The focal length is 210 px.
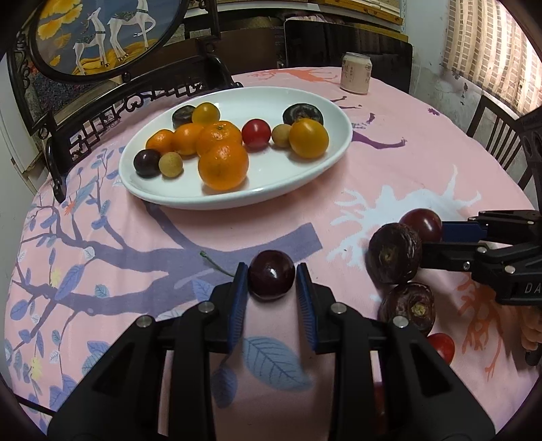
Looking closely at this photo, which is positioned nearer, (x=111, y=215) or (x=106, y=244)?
(x=106, y=244)

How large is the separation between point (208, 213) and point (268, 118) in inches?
6.50

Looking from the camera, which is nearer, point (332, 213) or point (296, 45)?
point (332, 213)

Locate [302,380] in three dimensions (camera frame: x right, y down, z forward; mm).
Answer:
(17, 91, 87)

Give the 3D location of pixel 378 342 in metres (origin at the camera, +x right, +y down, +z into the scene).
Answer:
(0.041, 0.049, 0.061)

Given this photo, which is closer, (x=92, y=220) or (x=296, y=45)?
(x=92, y=220)

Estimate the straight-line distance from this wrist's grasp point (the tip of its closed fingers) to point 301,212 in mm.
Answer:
54

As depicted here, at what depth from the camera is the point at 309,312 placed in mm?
79

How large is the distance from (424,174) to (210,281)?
245 mm

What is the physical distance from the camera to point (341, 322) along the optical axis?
6.8 cm

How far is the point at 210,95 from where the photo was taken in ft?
0.913

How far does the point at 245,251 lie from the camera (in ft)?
0.465

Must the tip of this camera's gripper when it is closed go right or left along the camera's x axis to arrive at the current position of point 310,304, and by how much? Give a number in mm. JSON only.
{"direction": "right", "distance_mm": 17}

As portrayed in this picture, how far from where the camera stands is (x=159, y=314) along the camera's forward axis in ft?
0.365

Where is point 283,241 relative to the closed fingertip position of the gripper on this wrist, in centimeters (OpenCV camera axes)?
(0.9, -1.6, 1.5)

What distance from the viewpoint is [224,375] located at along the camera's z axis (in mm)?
90

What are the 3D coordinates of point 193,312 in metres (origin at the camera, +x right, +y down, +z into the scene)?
(-0.031, 0.039, 0.073)

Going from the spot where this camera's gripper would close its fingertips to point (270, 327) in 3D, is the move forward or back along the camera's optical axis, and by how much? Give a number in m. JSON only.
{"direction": "back", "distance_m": 0.022}

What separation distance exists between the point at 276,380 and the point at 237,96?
0.341m

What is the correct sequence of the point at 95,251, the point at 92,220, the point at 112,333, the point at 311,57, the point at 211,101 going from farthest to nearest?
the point at 311,57, the point at 211,101, the point at 92,220, the point at 95,251, the point at 112,333

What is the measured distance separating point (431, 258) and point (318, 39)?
2.664 meters

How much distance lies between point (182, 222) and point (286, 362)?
128mm

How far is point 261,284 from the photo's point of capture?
0.359 feet

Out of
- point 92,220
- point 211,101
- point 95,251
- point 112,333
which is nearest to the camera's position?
point 112,333

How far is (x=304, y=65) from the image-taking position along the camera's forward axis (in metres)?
2.002

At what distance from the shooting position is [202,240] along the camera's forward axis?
0.148 m

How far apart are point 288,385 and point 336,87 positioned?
0.496m
